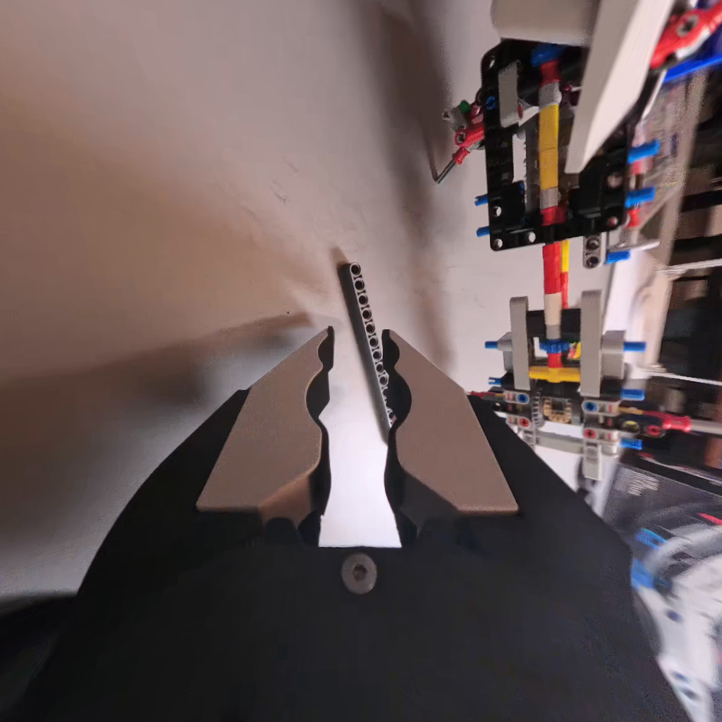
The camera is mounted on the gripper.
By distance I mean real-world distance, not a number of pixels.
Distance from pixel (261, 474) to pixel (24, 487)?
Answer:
Roughly 10.3 cm
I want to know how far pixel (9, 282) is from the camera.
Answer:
Roughly 9.6 cm
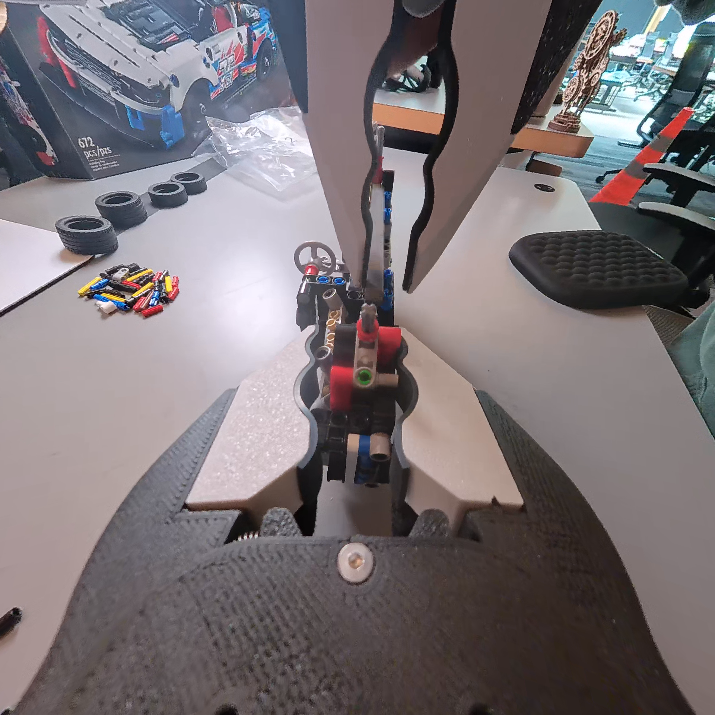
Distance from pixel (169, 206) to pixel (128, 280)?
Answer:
Roughly 16.3 cm
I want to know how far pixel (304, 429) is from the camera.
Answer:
Roughly 8.0 cm
